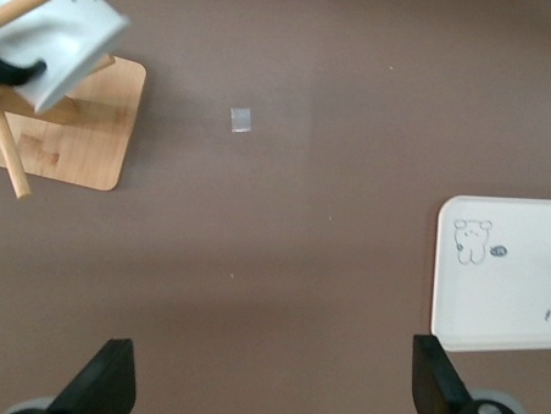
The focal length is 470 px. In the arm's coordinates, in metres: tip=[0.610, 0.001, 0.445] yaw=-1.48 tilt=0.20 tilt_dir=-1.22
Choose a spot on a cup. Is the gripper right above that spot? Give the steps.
Cup: pixel (28, 16)
Where the gripper would land: (230, 206)
Gap right in the picture ≈ -0.126 m
Gap up in the picture ≈ 0.152 m
Picture right, in the arm's axes = (cos(yaw), sin(yaw)) = (cos(-1.48), sin(-1.48)) = (0.091, -0.996)
Picture up, in the arm's axes = (-sin(yaw), cos(yaw)) = (0.996, 0.091)
Move = gap right * picture right + gap up * picture up = -0.126 * (0.091, -0.996) + 0.152 * (0.996, 0.091) = (0.140, 0.139) m
Goal = tip + move = (0.610, 0.001) + (0.140, 0.139) = (0.750, 0.140) m
Distance to move = sqrt(0.140^2 + 0.139^2) = 0.197 m
Lined up (within 0.02 m)? 0.197 >= 0.02, so no
